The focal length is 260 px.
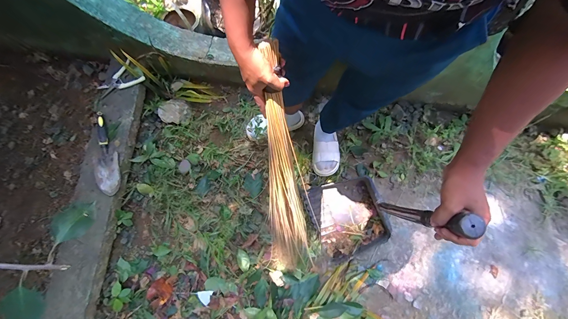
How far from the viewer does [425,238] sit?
987mm

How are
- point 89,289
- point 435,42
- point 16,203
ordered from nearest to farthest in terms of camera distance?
point 435,42 → point 89,289 → point 16,203

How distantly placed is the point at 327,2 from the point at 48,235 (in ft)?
3.848

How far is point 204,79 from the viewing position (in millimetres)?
1088

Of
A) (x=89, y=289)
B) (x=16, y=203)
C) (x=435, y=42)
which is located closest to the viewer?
(x=435, y=42)

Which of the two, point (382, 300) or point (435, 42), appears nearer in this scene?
point (435, 42)

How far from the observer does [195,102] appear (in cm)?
106.8

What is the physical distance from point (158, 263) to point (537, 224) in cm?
145.0

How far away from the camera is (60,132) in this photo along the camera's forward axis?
39.06 inches

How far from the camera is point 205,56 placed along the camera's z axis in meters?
0.964

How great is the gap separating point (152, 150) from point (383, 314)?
1044 millimetres

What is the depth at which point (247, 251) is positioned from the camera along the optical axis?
97.6 centimetres

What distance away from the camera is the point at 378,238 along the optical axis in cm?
90.5

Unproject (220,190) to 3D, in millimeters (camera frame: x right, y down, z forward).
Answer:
(-248, 122, 1011)

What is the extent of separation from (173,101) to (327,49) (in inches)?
27.77

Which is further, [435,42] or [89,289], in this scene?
[89,289]

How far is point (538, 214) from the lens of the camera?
101.2cm

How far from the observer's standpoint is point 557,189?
1018 mm

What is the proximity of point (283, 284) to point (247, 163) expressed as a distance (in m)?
0.459

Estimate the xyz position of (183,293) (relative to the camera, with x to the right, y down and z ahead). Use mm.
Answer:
(-354, 473, 916)

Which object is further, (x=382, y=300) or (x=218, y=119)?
(x=218, y=119)

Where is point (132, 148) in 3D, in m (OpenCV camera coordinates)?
(-0.572, -0.042, 0.983)

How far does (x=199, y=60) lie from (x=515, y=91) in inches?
36.43
